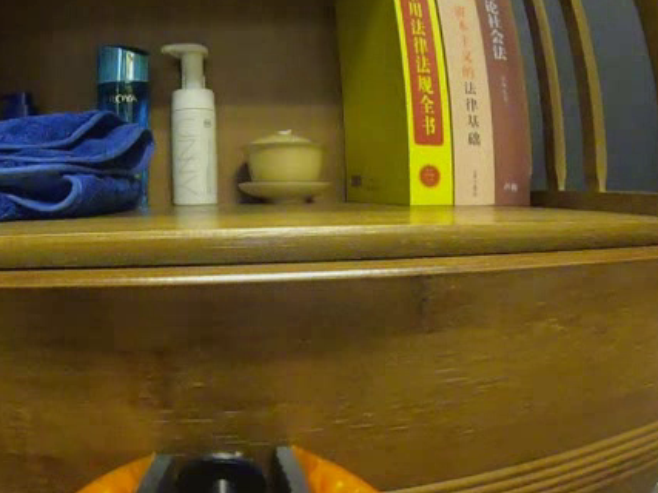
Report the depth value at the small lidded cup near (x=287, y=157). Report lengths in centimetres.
44.6 cm

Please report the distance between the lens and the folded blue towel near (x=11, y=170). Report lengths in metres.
0.231 m

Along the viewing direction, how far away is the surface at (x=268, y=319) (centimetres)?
15.1 cm

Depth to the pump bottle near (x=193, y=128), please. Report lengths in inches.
17.9 in

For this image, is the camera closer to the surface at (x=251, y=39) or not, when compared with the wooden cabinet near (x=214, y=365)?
no

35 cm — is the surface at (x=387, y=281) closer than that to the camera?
yes

